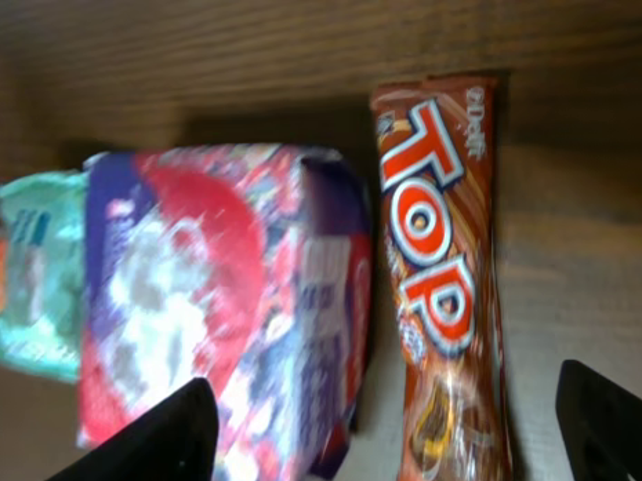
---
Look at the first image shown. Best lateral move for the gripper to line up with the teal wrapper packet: left.
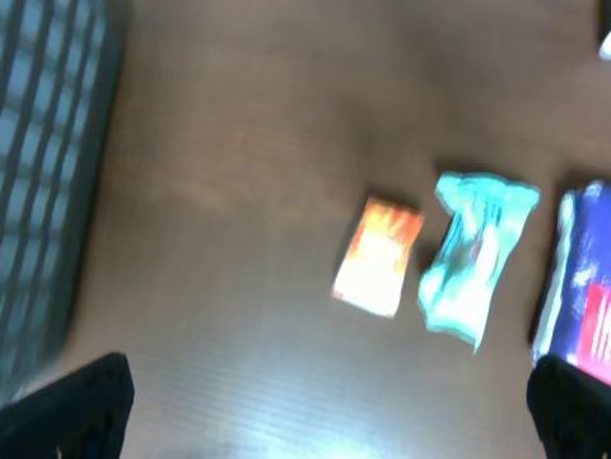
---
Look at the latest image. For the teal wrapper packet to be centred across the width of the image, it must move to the left.
